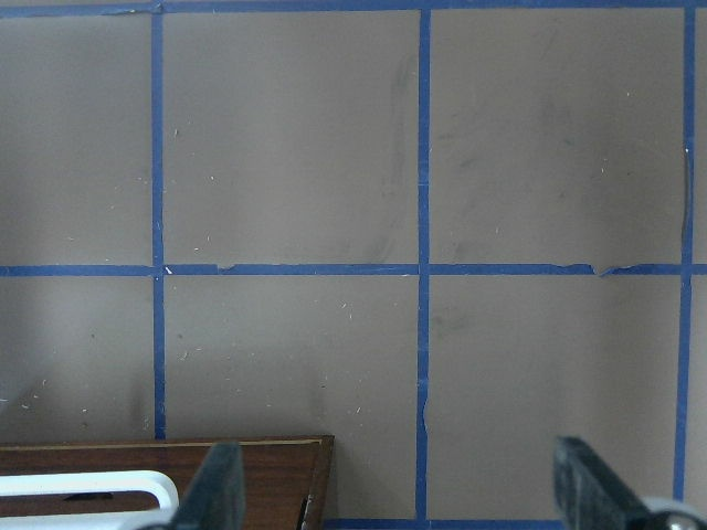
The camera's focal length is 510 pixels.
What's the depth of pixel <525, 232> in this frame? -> approximately 464 mm
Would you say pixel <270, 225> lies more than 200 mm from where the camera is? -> yes
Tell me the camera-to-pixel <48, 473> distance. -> approximately 443 mm
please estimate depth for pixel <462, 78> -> approximately 459 mm
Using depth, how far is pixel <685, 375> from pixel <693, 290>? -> approximately 78 mm
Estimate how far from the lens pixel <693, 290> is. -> approximately 464 mm
